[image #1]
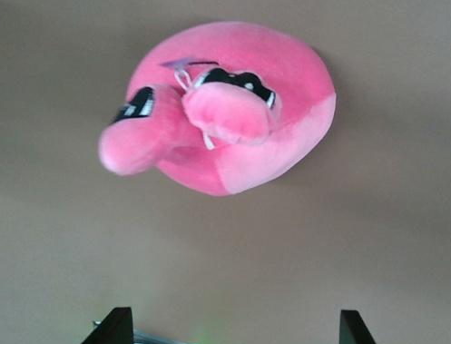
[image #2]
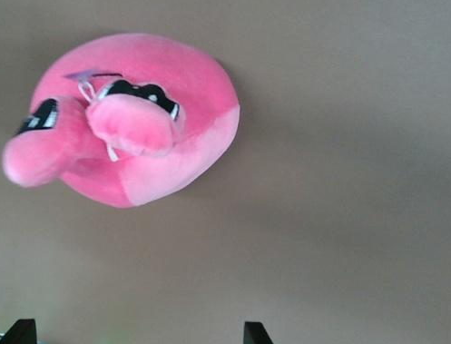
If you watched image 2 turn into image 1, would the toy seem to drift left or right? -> Right.
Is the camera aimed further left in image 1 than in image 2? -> Yes.
